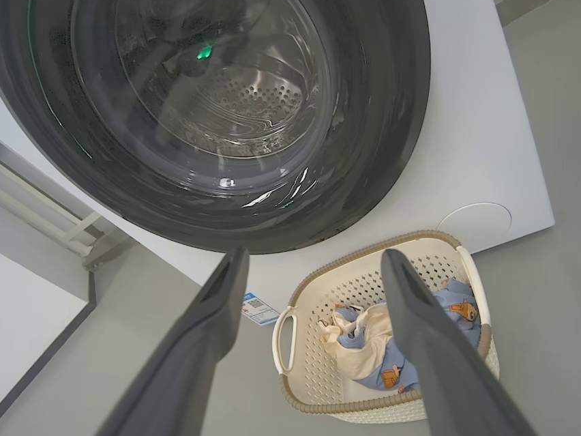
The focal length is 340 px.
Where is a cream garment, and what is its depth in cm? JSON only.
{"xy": [357, 362], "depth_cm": 47.7}
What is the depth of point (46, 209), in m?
1.609
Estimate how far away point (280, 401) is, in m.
0.589
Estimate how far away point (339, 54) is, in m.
0.328
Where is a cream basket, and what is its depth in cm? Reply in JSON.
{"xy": [346, 282], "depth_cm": 56.6}
